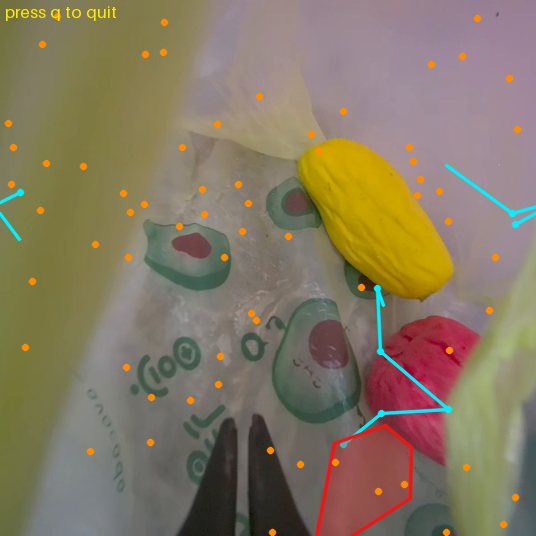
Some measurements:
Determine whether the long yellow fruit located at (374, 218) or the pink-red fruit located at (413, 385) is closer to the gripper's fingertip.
the pink-red fruit
